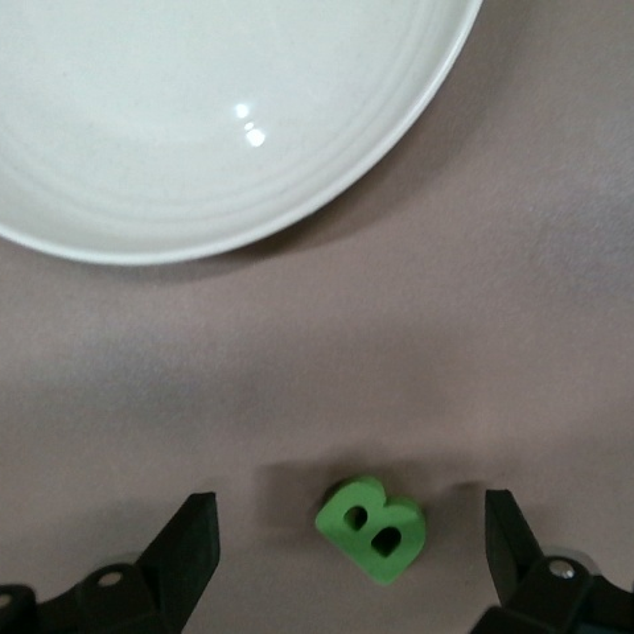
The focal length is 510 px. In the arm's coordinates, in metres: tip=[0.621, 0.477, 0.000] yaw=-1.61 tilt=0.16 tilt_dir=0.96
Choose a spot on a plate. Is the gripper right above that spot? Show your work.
Plate: pixel (145, 131)
Where the gripper would land: (351, 505)
Offset right in the picture ≈ -0.064 m
Offset up in the picture ≈ 0.120 m
Picture right, in the arm's axes = (cos(yaw), sin(yaw)) = (cos(-1.61), sin(-1.61)) = (-0.039, -0.999)
Picture up, in the arm's axes = (-sin(yaw), cos(yaw)) = (0.999, -0.039)
Move = offset right × picture right + offset up × picture up = -0.064 × (-0.039, -0.999) + 0.120 × (0.999, -0.039) = (0.122, 0.059) m
New position = tip + move = (0.621, 0.477) + (0.122, 0.059) = (0.743, 0.536) m
Distance to move = √(0.122² + 0.059²) = 0.136 m
Lined up (within 0.02 m)? 0.136 ≥ 0.02, so no
